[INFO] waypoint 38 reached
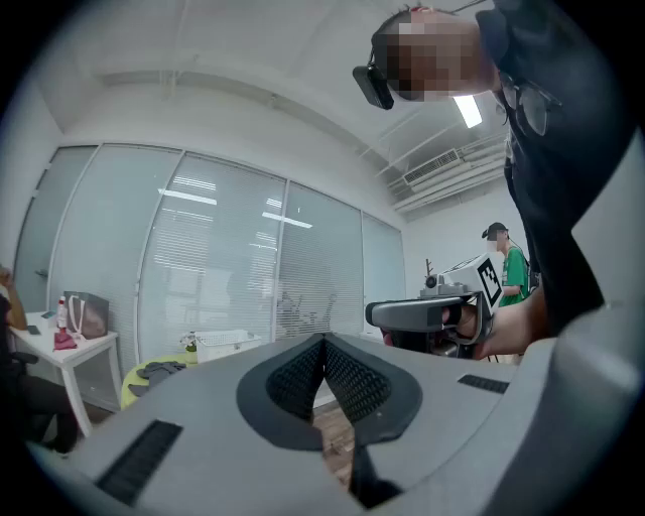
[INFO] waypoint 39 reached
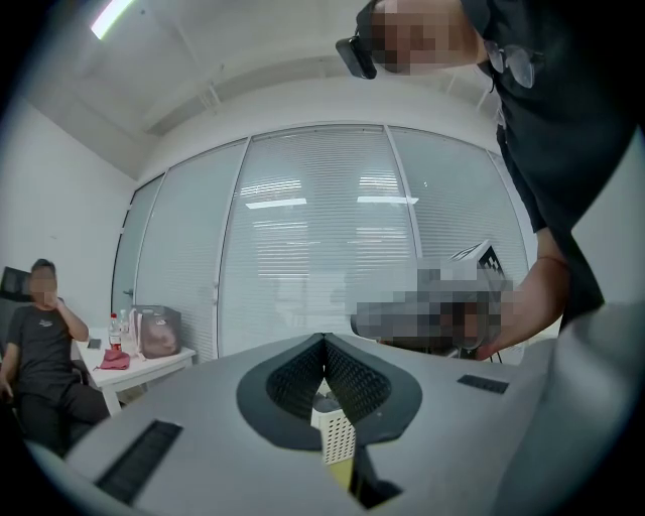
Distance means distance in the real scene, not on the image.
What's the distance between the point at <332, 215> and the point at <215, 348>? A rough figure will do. ~3 ft
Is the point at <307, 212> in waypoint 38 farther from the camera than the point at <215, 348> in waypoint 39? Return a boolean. True
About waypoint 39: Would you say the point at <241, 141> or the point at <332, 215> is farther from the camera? The point at <241, 141>
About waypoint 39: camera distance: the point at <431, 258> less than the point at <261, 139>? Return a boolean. True
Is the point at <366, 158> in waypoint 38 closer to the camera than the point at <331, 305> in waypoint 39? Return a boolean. False
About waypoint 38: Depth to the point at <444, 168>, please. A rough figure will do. ~6 ft
